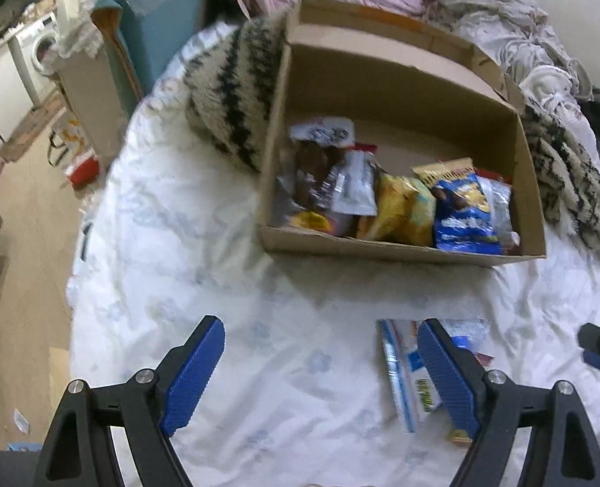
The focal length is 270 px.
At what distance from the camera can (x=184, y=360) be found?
7.9cm

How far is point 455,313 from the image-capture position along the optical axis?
0.789 ft

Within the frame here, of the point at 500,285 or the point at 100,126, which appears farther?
the point at 100,126

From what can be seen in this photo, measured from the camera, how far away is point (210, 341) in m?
0.099

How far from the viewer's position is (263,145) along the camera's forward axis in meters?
0.275

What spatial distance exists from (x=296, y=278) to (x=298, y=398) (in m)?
0.108

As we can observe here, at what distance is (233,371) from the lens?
0.662ft

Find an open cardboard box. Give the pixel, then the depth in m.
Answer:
[406,247], 0.179 m

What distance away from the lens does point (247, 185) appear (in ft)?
0.970

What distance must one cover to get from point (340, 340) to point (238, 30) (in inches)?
16.74

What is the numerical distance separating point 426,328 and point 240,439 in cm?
17.4

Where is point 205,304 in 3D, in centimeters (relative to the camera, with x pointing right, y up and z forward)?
(-8.4, -5.4, 22.8)

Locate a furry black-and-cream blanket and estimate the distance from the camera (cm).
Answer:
(234, 91), 26.5 cm

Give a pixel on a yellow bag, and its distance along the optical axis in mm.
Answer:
[400, 211], 231 mm

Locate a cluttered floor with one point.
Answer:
(32, 228)

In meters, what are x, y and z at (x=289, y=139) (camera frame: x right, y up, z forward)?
(-0.013, 0.116, 0.288)

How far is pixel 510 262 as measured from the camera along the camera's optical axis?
0.220 m

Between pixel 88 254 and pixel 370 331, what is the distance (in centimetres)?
32.4

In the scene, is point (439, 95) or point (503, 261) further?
point (439, 95)

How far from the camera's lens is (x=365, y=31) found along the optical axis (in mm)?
306

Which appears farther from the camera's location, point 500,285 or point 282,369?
point 500,285

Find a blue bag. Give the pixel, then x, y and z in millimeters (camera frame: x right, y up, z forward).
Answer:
[465, 216], at (144, 25, 207)

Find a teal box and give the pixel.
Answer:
(155,29)
